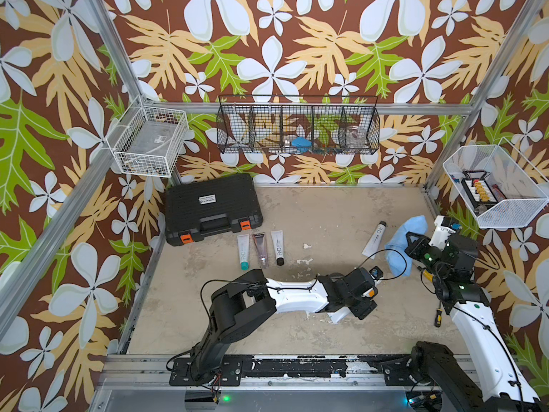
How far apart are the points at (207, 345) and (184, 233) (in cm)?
51.5
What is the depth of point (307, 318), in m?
0.853
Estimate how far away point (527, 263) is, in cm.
73.7
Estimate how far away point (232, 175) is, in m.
1.201
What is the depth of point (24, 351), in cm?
52.6
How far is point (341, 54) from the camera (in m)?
0.825
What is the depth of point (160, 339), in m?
0.815
